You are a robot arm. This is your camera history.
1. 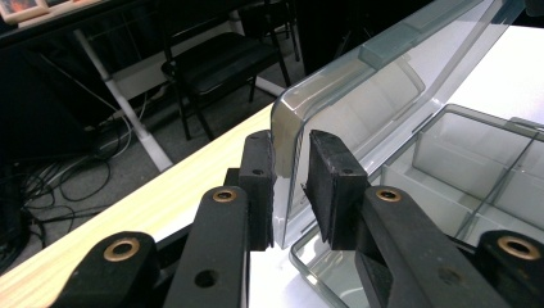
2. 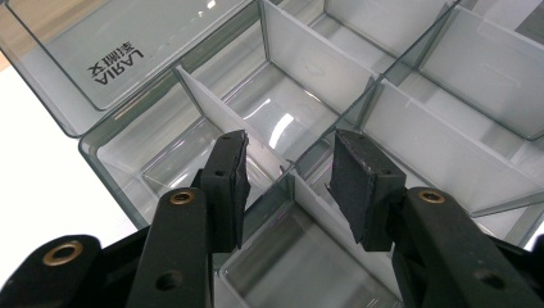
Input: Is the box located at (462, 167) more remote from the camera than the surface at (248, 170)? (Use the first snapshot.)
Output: Yes.
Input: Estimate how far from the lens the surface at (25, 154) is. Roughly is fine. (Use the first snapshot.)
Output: About 1352 mm from the camera.
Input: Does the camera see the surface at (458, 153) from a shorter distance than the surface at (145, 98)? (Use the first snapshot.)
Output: Yes.
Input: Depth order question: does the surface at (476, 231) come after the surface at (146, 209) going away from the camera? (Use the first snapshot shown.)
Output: No.
